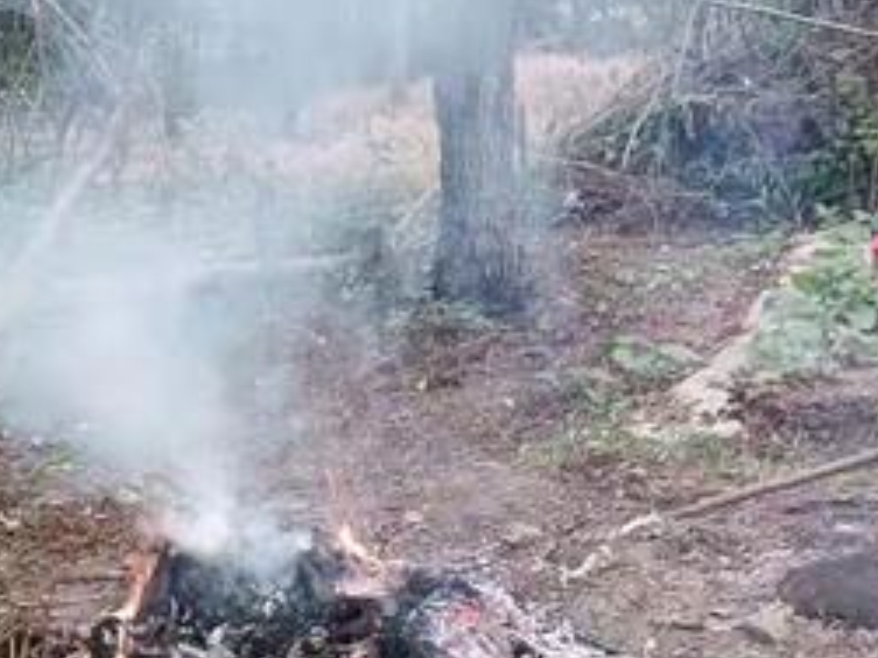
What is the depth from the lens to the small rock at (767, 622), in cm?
433.2
